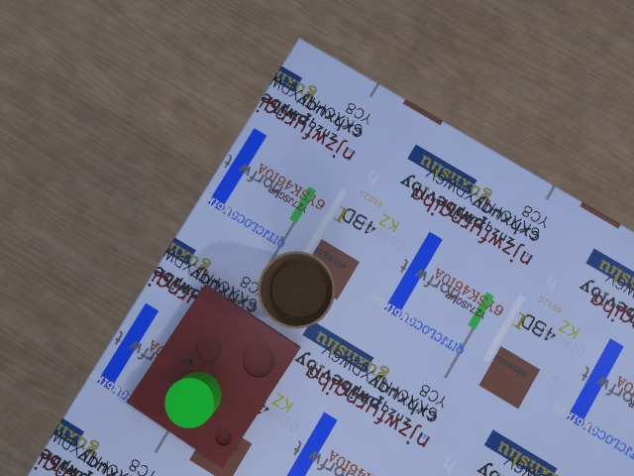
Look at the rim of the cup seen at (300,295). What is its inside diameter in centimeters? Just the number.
8
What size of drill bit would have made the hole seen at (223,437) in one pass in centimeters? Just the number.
2
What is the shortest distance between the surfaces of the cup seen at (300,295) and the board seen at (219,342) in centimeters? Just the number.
2
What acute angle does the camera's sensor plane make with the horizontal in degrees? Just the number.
5
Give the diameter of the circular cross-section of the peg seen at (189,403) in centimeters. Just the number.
5
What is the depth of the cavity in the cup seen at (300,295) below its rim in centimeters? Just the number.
10
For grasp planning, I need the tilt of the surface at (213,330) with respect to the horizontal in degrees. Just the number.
0
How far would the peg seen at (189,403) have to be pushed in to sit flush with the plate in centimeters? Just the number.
5
